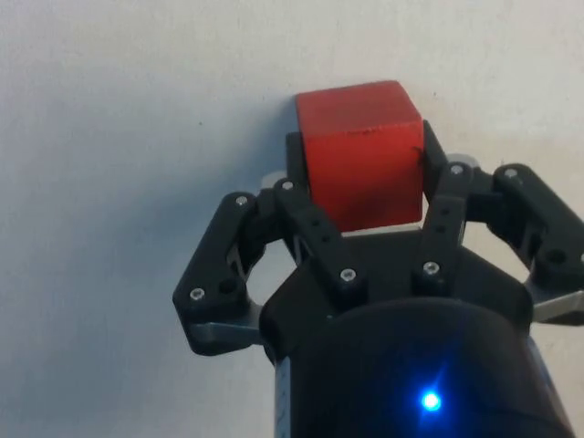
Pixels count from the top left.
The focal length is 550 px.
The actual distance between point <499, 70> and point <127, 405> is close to 11 inches.
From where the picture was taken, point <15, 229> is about 11 inches away.
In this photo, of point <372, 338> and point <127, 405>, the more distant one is point <127, 405>.
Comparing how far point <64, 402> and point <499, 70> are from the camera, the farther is point <64, 402>.
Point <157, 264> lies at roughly 12 inches from the camera.
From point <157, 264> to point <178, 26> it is 5 inches.
